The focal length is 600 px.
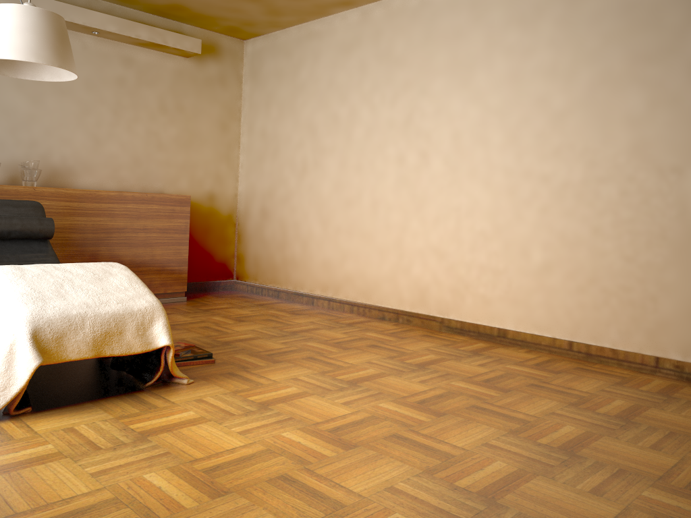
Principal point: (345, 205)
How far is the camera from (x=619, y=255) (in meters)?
3.33

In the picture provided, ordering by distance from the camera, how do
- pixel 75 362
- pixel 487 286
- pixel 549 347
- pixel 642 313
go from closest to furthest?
pixel 75 362 → pixel 642 313 → pixel 549 347 → pixel 487 286

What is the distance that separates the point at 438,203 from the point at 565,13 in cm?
146

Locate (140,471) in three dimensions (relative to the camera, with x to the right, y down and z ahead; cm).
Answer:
(-61, 80, 178)

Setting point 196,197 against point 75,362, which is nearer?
point 75,362

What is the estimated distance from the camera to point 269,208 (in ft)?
18.2

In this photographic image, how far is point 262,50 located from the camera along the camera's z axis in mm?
5726

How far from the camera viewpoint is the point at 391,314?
447 cm

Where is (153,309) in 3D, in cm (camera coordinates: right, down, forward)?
(-83, 45, 258)

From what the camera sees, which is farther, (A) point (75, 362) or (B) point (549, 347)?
(B) point (549, 347)

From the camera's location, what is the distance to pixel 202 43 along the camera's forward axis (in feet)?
18.3

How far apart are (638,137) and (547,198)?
0.62 metres

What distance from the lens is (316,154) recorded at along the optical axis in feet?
16.8

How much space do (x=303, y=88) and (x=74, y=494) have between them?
4.10 m

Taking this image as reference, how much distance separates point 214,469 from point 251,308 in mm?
3011

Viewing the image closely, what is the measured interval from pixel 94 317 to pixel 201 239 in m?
3.26

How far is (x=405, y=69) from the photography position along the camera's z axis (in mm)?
4472

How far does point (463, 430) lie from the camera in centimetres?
223

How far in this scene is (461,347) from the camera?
3.67 m

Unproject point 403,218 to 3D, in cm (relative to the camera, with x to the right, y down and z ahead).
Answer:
(43, 10, 443)

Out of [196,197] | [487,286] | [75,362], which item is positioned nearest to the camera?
[75,362]

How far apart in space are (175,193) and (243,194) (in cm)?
70

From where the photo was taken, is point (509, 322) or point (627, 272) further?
point (509, 322)
